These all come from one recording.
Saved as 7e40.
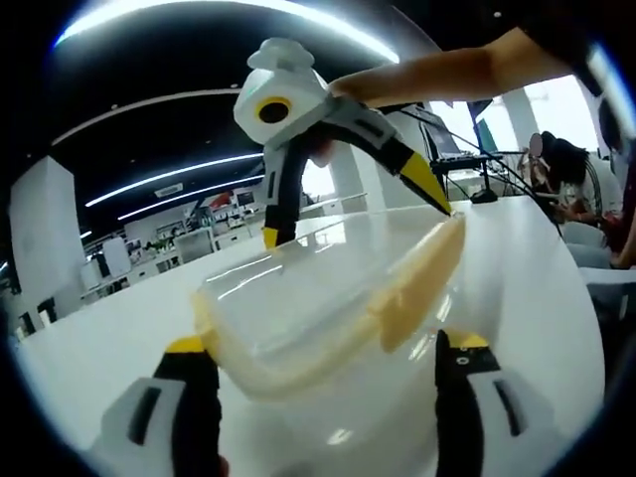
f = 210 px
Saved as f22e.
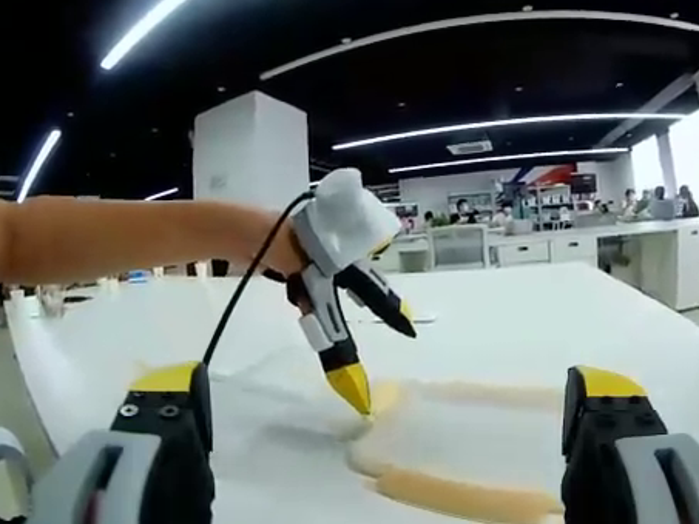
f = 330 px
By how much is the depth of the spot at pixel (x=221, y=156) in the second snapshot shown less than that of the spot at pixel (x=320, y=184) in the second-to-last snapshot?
156.7 cm
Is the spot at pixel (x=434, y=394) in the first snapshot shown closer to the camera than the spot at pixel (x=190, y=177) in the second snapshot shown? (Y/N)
Y
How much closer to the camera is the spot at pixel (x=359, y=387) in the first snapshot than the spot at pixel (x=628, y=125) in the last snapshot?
368.5 cm
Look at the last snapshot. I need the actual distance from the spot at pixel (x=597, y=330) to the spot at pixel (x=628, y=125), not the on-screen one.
616.0 cm
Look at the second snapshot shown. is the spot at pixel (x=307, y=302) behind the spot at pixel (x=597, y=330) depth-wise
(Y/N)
N
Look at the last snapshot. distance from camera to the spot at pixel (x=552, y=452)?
18.4 cm
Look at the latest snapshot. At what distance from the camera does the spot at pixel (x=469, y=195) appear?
493.2 cm
